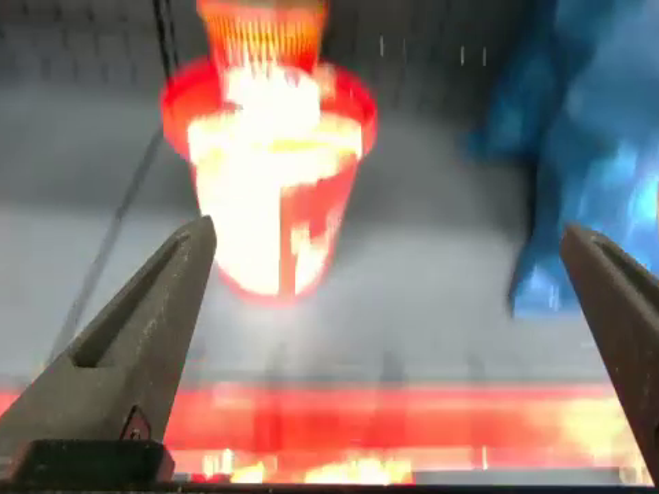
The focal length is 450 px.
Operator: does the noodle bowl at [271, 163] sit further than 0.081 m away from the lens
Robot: yes
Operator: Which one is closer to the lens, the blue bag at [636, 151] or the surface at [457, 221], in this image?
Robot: the blue bag at [636, 151]
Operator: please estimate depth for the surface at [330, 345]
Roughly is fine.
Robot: approximately 26 cm
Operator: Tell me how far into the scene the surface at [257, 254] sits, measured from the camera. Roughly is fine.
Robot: approximately 24 cm
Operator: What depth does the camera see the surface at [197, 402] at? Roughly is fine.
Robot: approximately 23 cm
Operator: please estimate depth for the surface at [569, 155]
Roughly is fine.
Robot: approximately 28 cm
